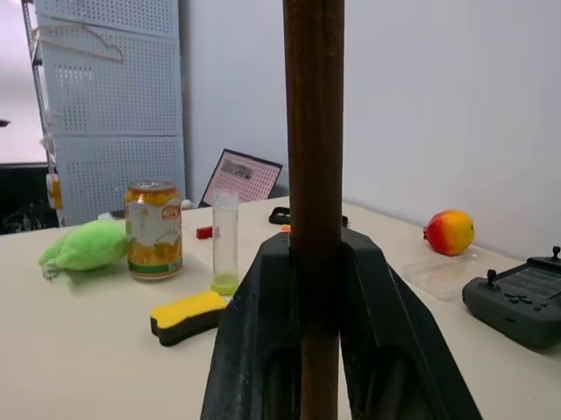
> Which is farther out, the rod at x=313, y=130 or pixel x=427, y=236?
pixel x=427, y=236
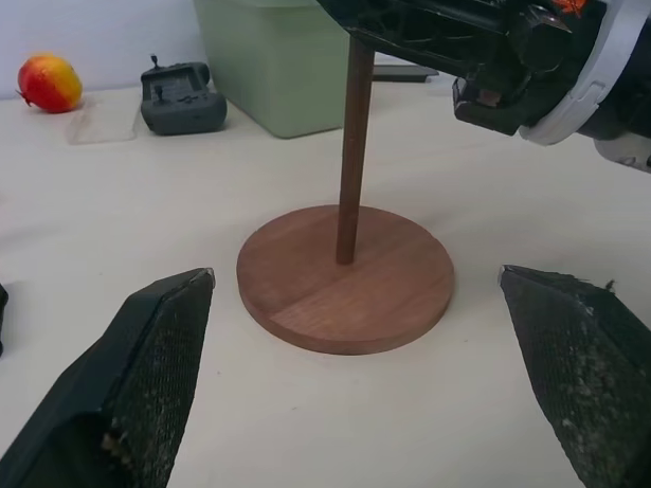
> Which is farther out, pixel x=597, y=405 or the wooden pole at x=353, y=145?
the wooden pole at x=353, y=145
